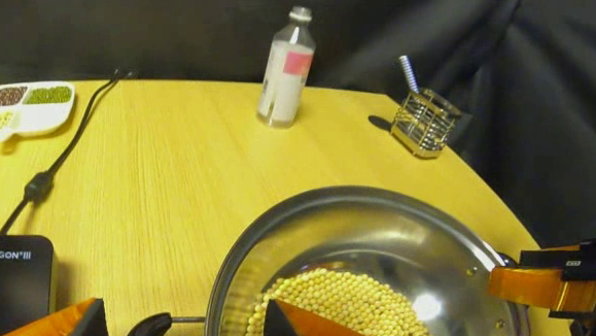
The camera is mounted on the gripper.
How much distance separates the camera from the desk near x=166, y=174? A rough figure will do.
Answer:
about 33 centimeters
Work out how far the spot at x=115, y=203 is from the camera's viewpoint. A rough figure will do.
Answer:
about 27 centimeters
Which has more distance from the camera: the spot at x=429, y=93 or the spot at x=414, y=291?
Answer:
the spot at x=429, y=93
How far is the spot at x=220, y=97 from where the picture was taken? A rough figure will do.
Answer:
about 51 centimeters
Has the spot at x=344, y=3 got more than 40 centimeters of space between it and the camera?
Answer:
yep
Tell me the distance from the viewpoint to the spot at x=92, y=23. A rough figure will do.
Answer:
about 42 centimeters
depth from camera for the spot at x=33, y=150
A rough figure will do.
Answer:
about 28 centimeters
